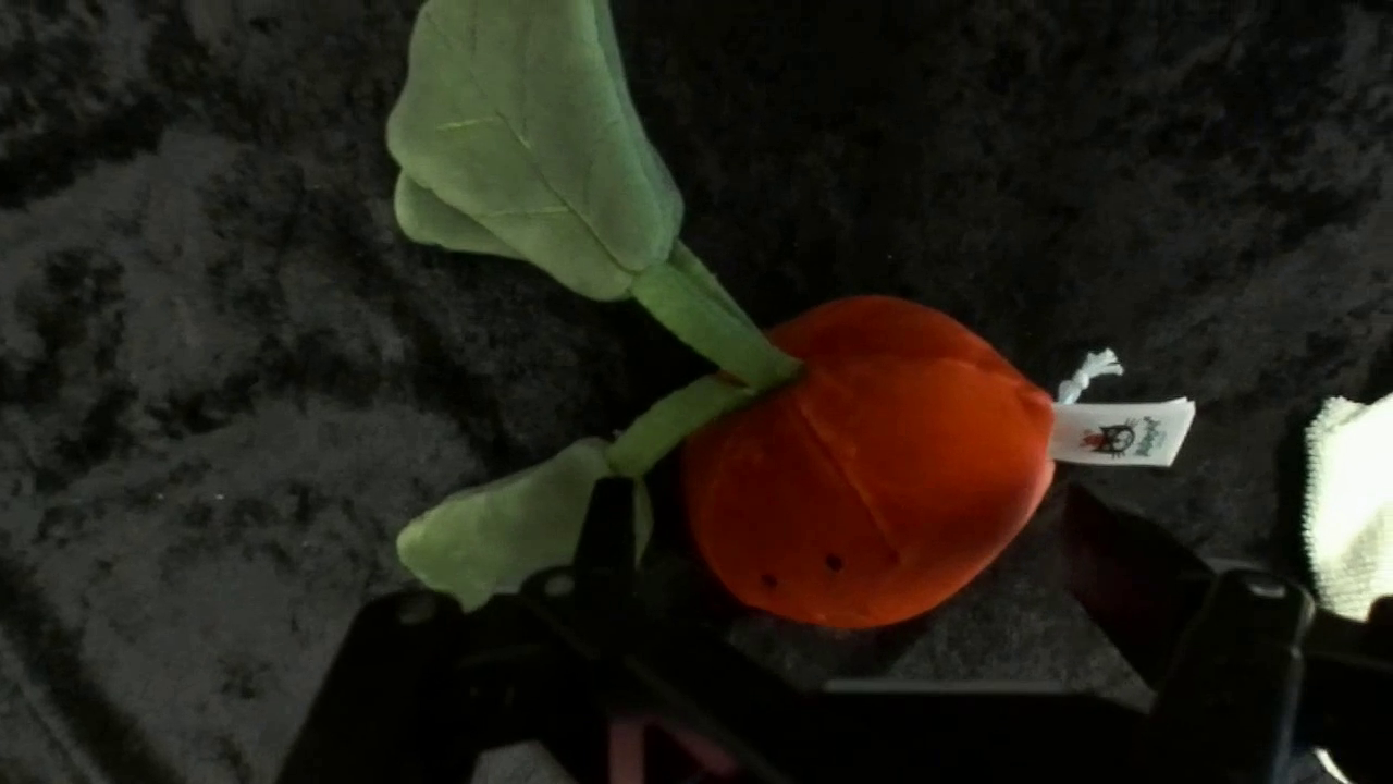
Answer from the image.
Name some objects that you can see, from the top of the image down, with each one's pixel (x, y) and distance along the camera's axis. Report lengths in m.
- red radish plush toy: [855, 462]; 0.155 m
- white cloth: [1348, 527]; 0.222 m

